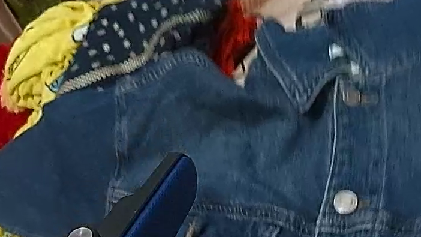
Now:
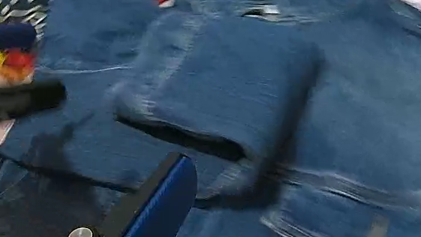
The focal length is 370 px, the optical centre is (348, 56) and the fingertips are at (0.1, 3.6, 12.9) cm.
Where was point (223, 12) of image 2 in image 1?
[309, 81]
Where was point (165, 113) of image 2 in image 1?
[268, 196]
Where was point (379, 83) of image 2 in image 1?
out of view
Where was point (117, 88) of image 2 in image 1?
[206, 178]
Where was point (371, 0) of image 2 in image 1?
out of view
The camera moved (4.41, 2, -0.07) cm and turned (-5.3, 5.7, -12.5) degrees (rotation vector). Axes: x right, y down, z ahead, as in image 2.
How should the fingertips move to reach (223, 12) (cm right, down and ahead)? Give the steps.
Match in image 1: (309, 81)
Lens distortion: too large to triangulate
Estimated depth ≈ 30.4 cm
Right of the camera ≈ -10.7 cm
Down from the camera ≈ -3.8 cm
Offset = (right, down, depth) - fingertips = (-10.7, -3.8, 30.4) - (0.1, 3.6, 12.9) = (-10.8, -7.4, 17.5) cm
Between the fingers? no
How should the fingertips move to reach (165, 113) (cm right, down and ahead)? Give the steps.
Match in image 1: (268, 196)
Lens distortion: too large to triangulate
Estimated depth ≈ 20.5 cm
Right of the camera ≈ -11.1 cm
Down from the camera ≈ 3.5 cm
Offset = (right, down, depth) - fingertips = (-11.1, 3.5, 20.5) - (0.1, 3.6, 12.9) = (-11.2, -0.1, 7.6) cm
Between the fingers? no
